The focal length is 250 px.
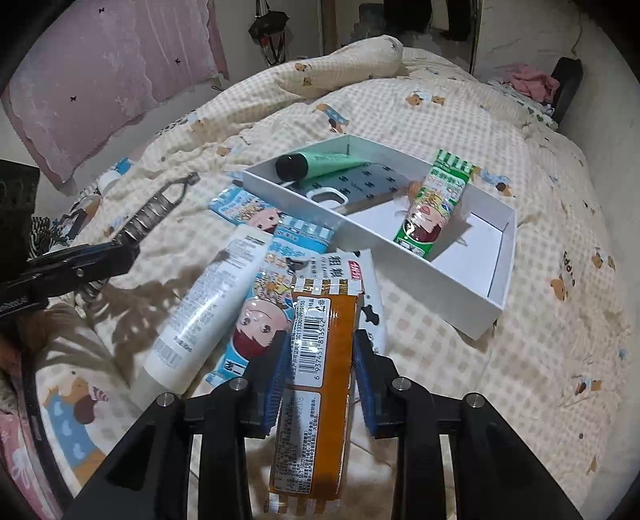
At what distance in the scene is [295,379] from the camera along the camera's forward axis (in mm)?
107

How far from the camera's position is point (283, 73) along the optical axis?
427 millimetres

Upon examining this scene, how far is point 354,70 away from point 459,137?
42.7cm

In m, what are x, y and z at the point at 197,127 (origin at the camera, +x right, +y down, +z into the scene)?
(-0.259, -0.301, 0.394)

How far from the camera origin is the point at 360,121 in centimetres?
39.0

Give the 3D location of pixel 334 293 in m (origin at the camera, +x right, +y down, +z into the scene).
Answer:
(0.006, 0.010, 0.129)

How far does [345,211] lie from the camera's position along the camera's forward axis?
0.243m

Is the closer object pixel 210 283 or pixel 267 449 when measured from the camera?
pixel 267 449

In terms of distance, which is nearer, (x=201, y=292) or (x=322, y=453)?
(x=322, y=453)

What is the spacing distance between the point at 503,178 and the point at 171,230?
44.5 centimetres

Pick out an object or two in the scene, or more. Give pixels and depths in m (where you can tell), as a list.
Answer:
- green striped snack packet (435, 208): 0.199 m
- white shallow cardboard box (496, 280)
- black cap (291, 167): 0.248 m
- barcode label (320, 359): 0.110 m
- white tube (208, 309): 0.143 m
- dark phone case (361, 187): 0.268 m

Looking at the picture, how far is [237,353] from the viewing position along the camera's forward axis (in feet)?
0.439

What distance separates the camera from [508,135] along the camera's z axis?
302mm

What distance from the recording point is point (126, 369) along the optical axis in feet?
0.437

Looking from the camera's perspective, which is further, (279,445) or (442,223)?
(442,223)

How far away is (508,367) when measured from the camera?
6.48 inches

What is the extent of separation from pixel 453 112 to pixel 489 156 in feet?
0.377

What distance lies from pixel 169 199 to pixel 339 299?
11.7 centimetres
